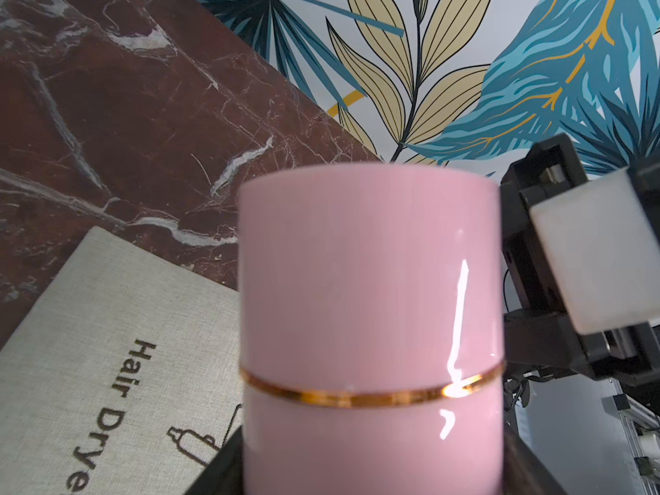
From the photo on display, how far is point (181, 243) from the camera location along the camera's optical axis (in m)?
0.31

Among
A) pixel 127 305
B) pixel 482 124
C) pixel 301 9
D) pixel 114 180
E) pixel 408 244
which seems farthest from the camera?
pixel 482 124

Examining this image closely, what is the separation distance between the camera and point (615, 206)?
0.06 metres

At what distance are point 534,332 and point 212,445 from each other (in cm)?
22.6

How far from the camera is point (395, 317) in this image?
61mm

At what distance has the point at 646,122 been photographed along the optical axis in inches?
19.39

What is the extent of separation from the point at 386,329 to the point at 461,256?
0.02 m

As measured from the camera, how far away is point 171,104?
0.36m

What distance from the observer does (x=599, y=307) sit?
0.07 metres

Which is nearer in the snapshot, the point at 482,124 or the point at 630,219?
the point at 630,219

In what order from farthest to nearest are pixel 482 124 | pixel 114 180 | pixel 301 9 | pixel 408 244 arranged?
pixel 482 124 > pixel 301 9 > pixel 114 180 > pixel 408 244

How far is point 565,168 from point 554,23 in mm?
454

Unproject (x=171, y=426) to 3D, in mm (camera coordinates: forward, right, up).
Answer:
(242, -104, -113)

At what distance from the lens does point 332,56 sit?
537 millimetres

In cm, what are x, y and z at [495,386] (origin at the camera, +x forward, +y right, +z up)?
(7.2, 3.8, -3.0)

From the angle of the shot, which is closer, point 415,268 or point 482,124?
point 415,268

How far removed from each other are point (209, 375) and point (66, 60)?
0.28m

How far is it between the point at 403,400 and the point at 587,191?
2.27 inches

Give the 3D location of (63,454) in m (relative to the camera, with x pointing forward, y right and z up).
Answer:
(0.211, -0.147, -0.109)

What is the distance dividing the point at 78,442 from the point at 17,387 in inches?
1.73

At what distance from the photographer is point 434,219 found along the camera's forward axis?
61 mm

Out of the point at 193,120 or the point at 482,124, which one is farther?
the point at 482,124

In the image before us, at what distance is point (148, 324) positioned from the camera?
26.1 centimetres
